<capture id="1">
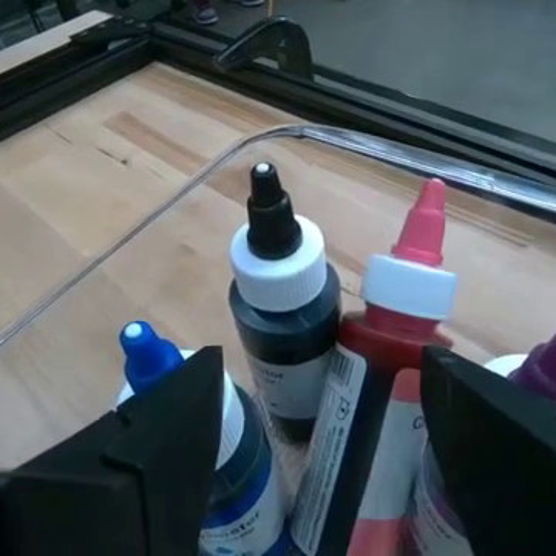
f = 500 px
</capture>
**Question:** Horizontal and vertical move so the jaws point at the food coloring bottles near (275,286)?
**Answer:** left: 1.2 centimetres; up: 0.8 centimetres

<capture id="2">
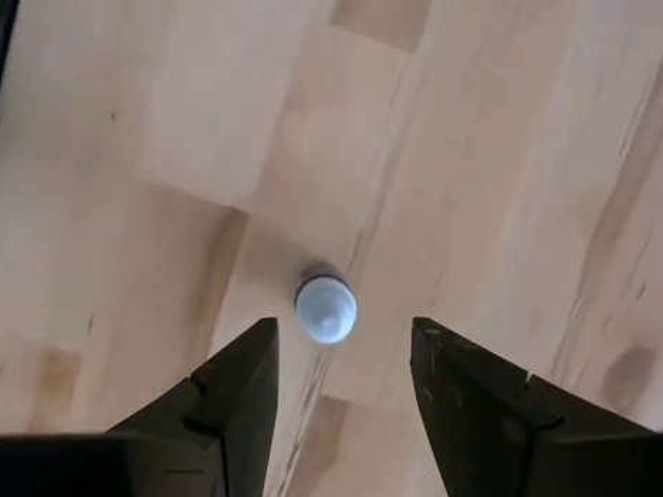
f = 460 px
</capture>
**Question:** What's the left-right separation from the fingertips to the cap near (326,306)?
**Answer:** left: 0.4 centimetres

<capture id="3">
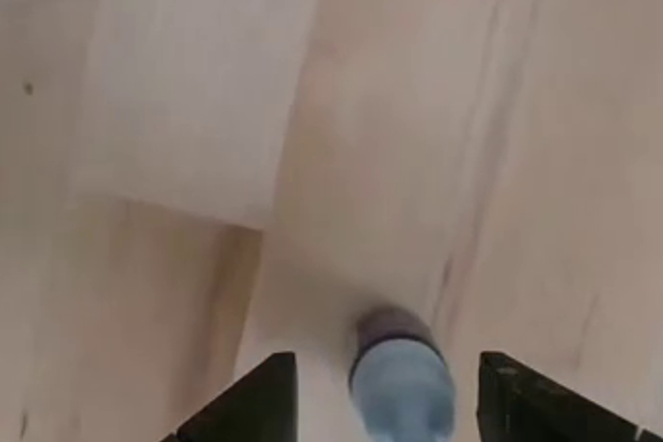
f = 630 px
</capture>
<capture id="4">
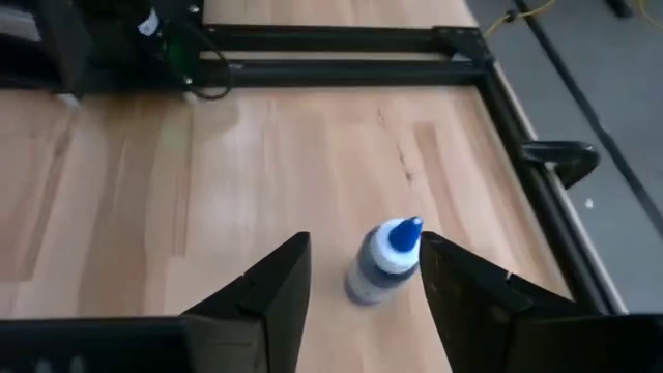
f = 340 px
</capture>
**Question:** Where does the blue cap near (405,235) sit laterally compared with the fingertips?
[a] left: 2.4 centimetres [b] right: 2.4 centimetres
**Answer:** b

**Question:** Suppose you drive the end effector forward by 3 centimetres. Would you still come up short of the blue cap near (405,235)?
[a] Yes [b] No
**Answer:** a

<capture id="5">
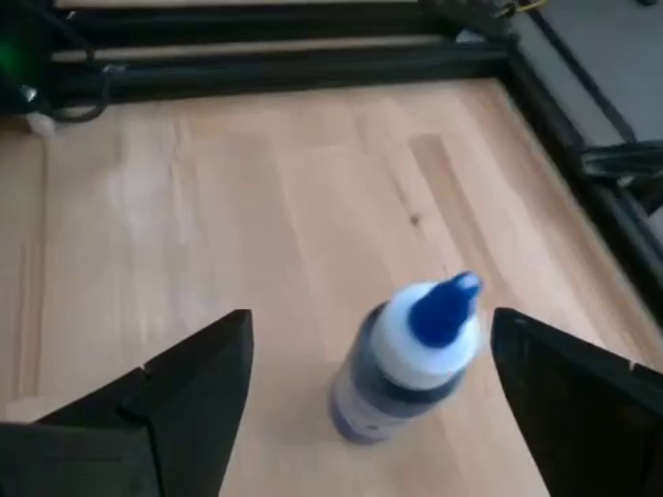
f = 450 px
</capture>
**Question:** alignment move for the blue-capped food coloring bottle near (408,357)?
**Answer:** right: 0.9 centimetres; down: 1.4 centimetres

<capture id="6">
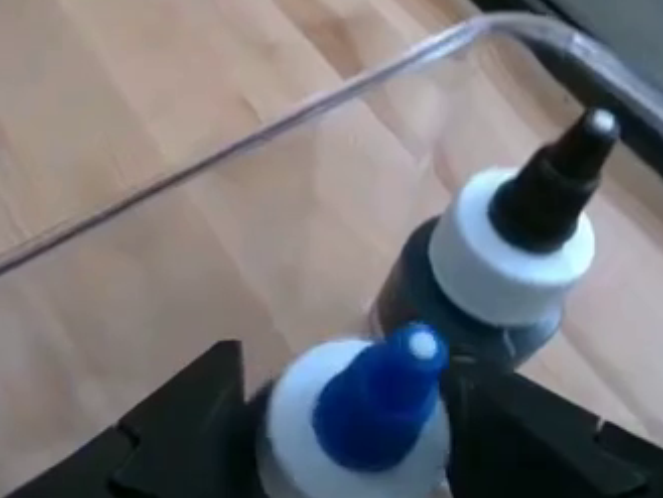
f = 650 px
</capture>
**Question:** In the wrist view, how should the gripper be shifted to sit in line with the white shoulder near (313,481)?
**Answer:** left: 0.6 centimetres; down: 0.3 centimetres

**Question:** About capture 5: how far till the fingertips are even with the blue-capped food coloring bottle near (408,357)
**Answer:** 0.7 centimetres

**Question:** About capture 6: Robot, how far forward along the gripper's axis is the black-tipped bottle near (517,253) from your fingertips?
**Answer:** 1.0 centimetres

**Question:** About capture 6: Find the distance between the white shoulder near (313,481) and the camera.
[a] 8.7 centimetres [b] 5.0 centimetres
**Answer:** a

